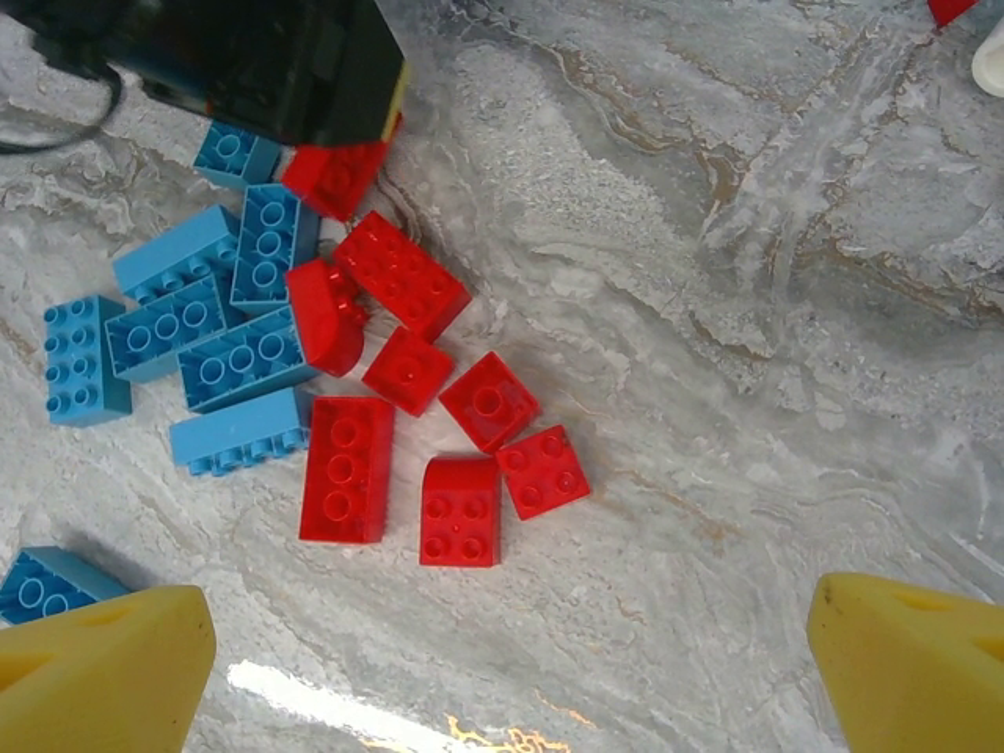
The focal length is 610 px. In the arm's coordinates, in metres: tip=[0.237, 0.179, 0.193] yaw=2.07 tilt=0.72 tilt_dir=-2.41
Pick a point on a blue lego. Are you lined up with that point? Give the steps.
Blue lego: at (88, 396)
Where the gripper would land if it went straight down: (591, 564)
Error right in the picture ~ -0.240 m
Error up in the picture ~ 0.081 m
Picture right, in the arm's axes = (cos(yaw), sin(yaw)) = (cos(2.07), sin(2.07)) = (-0.479, 0.878)
Picture up, in the arm's axes = (-sin(yaw), cos(yaw)) = (-0.878, -0.479)
Move = error right * picture right + error up * picture up = -0.240 * (-0.479, 0.878) + 0.081 * (-0.878, -0.479) = (0.044, -0.250) m
New position = tip + move = (0.237, 0.179) + (0.044, -0.250) = (0.281, -0.071) m
Distance to move = sqrt(0.044**2 + (-0.250)**2) = 0.254 m
Lined up (within 0.02 m)? 0.254 >= 0.02, so no
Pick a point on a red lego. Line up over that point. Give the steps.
Red lego: at (350, 427)
Where the gripper would land if it went straight down: (591, 564)
Error right in the picture ~ -0.103 m
Error up in the picture ~ 0.060 m
Picture right, in the arm's axes = (cos(yaw), sin(yaw)) = (cos(2.07), sin(2.07)) = (-0.479, 0.878)
Picture up, in the arm's axes = (-sin(yaw), cos(yaw)) = (-0.878, -0.479)
Move = error right * picture right + error up * picture up = -0.103 * (-0.479, 0.878) + 0.060 * (-0.878, -0.479) = (-0.003, -0.119) m
New position = tip + move = (0.237, 0.179) + (-0.003, -0.119) = (0.234, 0.060) m
Distance to move = sqrt((-0.003)**2 + (-0.119)**2) = 0.119 m
Already lined up (within 0.02 m)? 0.119 >= 0.02, so no
